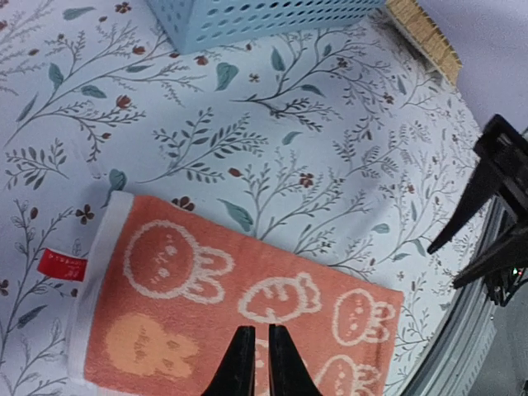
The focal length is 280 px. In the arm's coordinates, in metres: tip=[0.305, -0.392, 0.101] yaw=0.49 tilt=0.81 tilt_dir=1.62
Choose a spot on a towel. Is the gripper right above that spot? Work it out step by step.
Towel: pixel (173, 280)
Going straight down, the gripper lands at: (209, 307)
Gap right in the picture ≈ -0.023 m
Gap up in the picture ≈ 0.017 m
Picture right, in the arm's axes = (cos(yaw), sin(yaw)) = (cos(0.49), sin(0.49)) = (0.882, 0.471)
Picture up, in the arm's axes = (-sin(yaw), cos(yaw)) = (-0.471, 0.882)
Move = gap right × picture right + gap up × picture up = -0.023 × (0.882, 0.471) + 0.017 × (-0.471, 0.882) = (-0.028, 0.004) m
New position = tip + move = (0.305, -0.392) + (-0.028, 0.004) = (0.277, -0.388) m
Distance to move = √((-0.028)² + 0.004²) = 0.028 m
Lined up (within 0.02 m)? 0.028 ≥ 0.02, so no
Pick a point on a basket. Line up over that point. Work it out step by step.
Basket: pixel (196, 25)
Going straight down, the gripper lands at: (209, 307)
Gap right in the picture ≈ -0.028 m
Gap up in the picture ≈ 0.193 m
Picture right, in the arm's axes = (cos(yaw), sin(yaw)) = (cos(0.49), sin(0.49)) = (0.882, 0.471)
Picture up, in the arm's axes = (-sin(yaw), cos(yaw)) = (-0.471, 0.882)
Move = gap right × picture right + gap up × picture up = -0.028 × (0.882, 0.471) + 0.193 × (-0.471, 0.882) = (-0.116, 0.157) m
New position = tip + move = (0.305, -0.392) + (-0.116, 0.157) = (0.189, -0.235) m
Distance to move = √((-0.116)² + 0.157²) = 0.195 m
Lined up before the move (within 0.02 m)? 0.195 ≥ 0.02, so no
